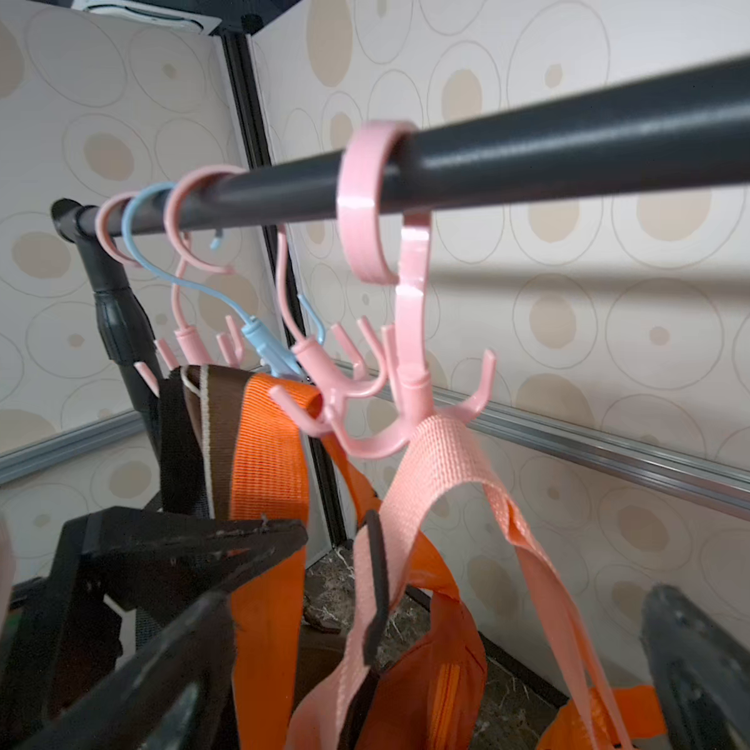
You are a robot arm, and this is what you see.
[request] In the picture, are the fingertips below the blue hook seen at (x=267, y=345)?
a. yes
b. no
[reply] a
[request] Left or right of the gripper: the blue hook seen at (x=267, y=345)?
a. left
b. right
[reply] a
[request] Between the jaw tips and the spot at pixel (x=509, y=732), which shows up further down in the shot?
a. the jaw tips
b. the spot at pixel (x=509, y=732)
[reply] b
